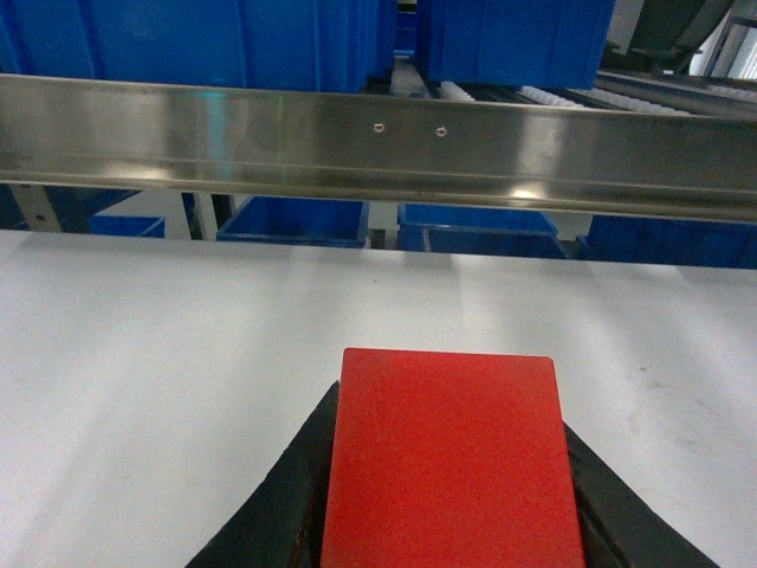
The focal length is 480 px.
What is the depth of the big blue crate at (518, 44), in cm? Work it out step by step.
True span ≈ 33.0 cm
Edge pixels: (418, 44), (603, 44)
Span in pixels = 603 − 418 = 185 px
Depth = focal length × true span ÷ span in pixels = 480 × 33.0 ÷ 185 = 85.6 cm
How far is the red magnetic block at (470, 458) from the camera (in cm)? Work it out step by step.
True span ≈ 3.5 cm
Edge pixels: (332, 458), (567, 458)
Span in pixels = 567 − 332 = 235 px
Depth = focal length × true span ÷ span in pixels = 480 × 3.5 ÷ 235 = 7.1 cm
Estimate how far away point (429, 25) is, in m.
0.83
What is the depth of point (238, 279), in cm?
50.5
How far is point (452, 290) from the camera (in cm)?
50.5
